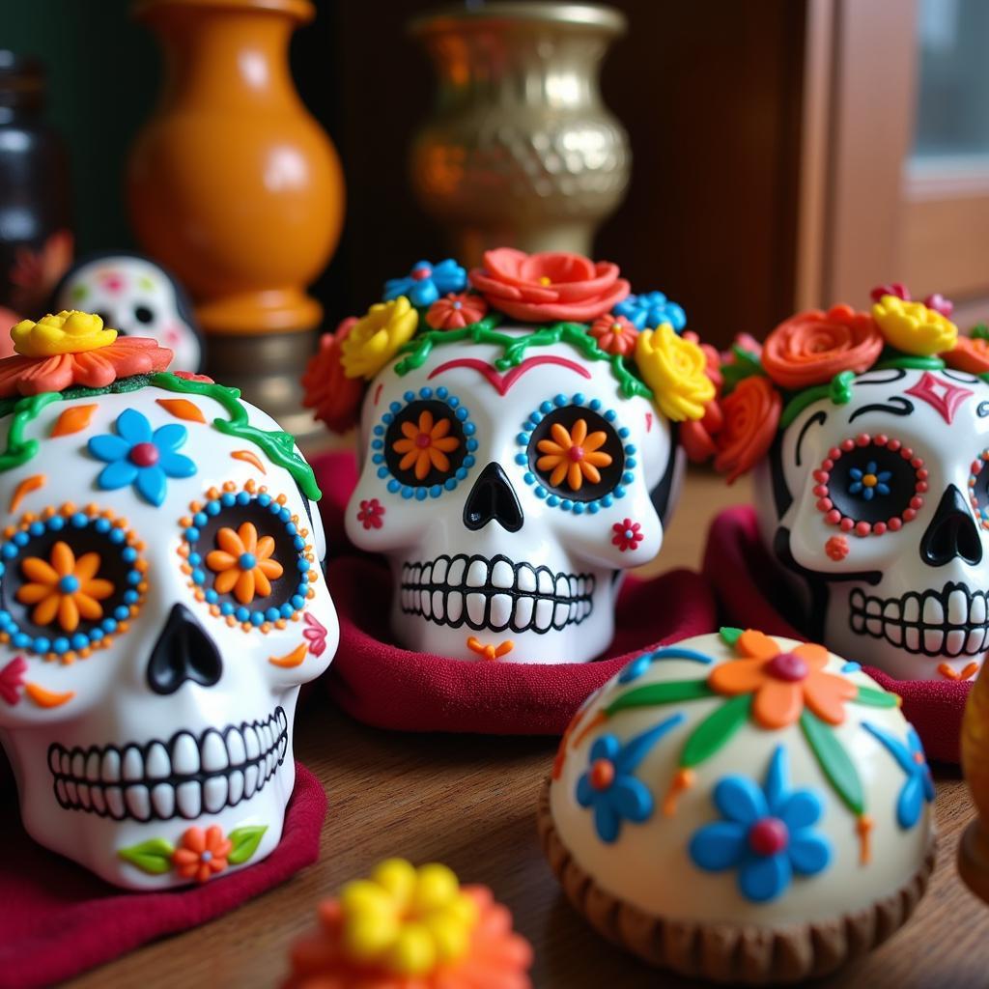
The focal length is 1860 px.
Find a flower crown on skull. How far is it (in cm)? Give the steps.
Pixel: (525, 300)
Opposite edges: (324, 336), (692, 333)
Size in the image = √((692 - 324)² + (336 - 333)²) = 368 px
Physical size ≈ 9.4 cm
Depth = focal length · physical size / size in the image = 1860 · 9.4 / 368 = 47.5 cm
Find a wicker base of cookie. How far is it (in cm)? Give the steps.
Pixel: (728, 938)
Opposite edges: (571, 902), (879, 944)
Size in the image = √((879 - 571)² + (944 - 902)²) = 311 px
Physical size ≈ 6.0 cm
Depth = focal length · physical size / size in the image = 1860 · 6.0 / 311 = 35.9 cm
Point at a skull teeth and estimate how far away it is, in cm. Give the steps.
Pixel: (171, 773)
Opposite edges: (54, 790), (286, 752)
Size in the image = √((286 - 54)² + (790 - 752)²) = 235 px
Physical size ≈ 4.8 cm
Depth = focal length · physical size / size in the image = 1860 · 4.8 / 235 = 38.0 cm
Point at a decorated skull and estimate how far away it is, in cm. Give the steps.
Pixel: (510, 447)
Opposite edges: (493, 658), (528, 257)
Size in the image = √((528 - 493)² + (658 - 257)²) = 403 px
Physical size ≈ 10.0 cm
Depth = focal length · physical size / size in the image = 1860 · 10.0 / 403 = 46.2 cm
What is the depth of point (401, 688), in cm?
44.8
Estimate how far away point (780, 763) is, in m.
0.357
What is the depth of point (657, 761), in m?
0.363
